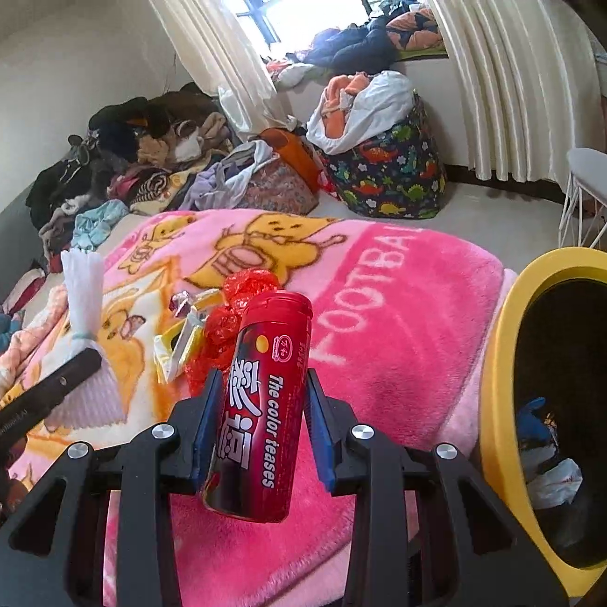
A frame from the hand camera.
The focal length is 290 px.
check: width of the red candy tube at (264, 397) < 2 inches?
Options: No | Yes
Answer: Yes
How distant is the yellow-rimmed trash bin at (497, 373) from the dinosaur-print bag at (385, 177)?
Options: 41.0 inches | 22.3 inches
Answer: 41.0 inches
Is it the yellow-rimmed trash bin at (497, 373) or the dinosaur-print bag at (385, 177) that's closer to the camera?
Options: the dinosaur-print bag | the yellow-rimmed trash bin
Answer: the yellow-rimmed trash bin
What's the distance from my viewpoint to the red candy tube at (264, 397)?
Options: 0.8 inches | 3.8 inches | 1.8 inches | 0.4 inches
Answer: 3.8 inches
